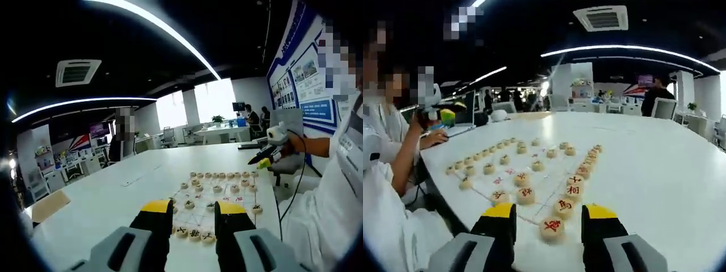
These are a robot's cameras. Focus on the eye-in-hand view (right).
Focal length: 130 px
Range to the pale printed chessboard sheet at pixel x=533, y=180 (feet)?
Answer: 0.8
Along the viewing direction, how far away is the red character at pixel x=552, y=228 (feet)?
Answer: 0.4
How far away does pixel x=523, y=83 sit from the point where this was shot (feet)?
Answer: 17.4
Compare the depth of pixel x=638, y=177 and pixel x=535, y=97. Which is farther?
Answer: pixel x=535, y=97
Which one's nearer, pixel x=565, y=45 or pixel x=561, y=35?
Answer: pixel x=561, y=35
In terms of depth, which comes first from the camera: pixel x=595, y=59 or pixel x=643, y=161?
Answer: pixel x=643, y=161
